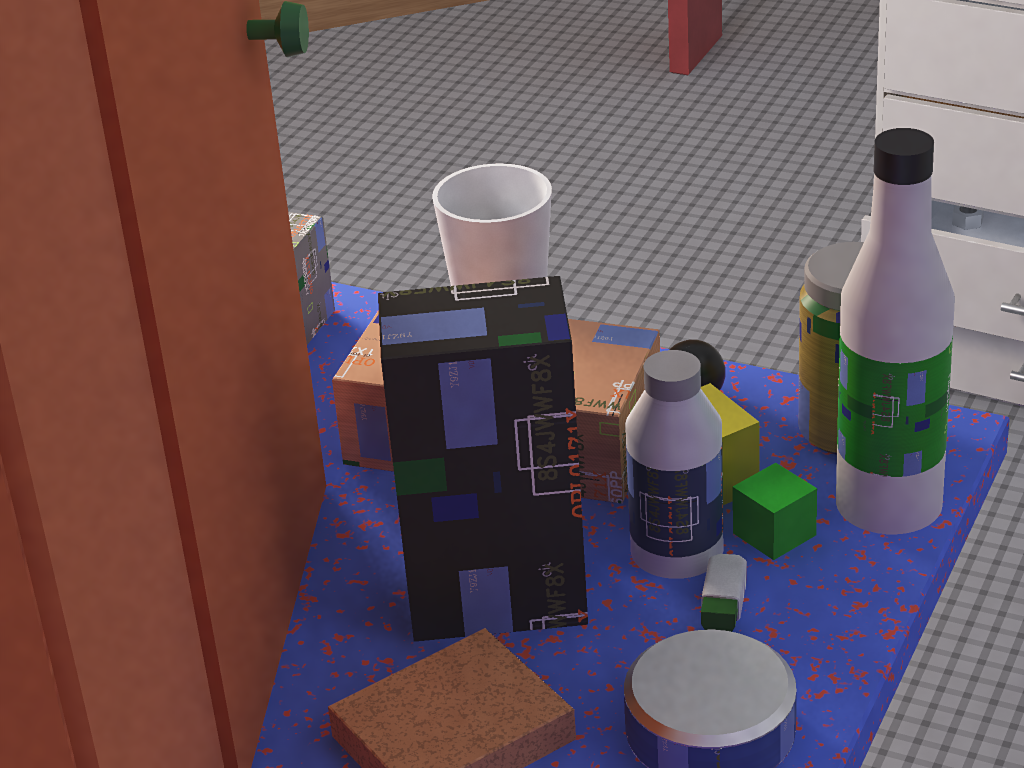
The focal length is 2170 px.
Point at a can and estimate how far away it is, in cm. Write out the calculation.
Location: (710, 703)
Endpoints: (624, 699), (796, 699)
Size in pixels = 796 - 624 = 172 px
Real size ≈ 8.4 cm
Depth = focal length * real size / size in pixels = 2170 * 8.4 / 172 = 106.0 cm
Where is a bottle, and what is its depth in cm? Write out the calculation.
Location: (674, 470)
Endpoints: (674, 350), (674, 578)
Size in pixels = 578 - 350 = 228 px
Real size ≈ 13.0 cm
Depth = focal length * real size / size in pixels = 2170 * 13.0 / 228 = 123.7 cm
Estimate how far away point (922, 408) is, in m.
1.17
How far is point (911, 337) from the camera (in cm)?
113.9
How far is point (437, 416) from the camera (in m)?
1.08
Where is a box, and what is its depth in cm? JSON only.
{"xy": [455, 712], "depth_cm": 108.3}
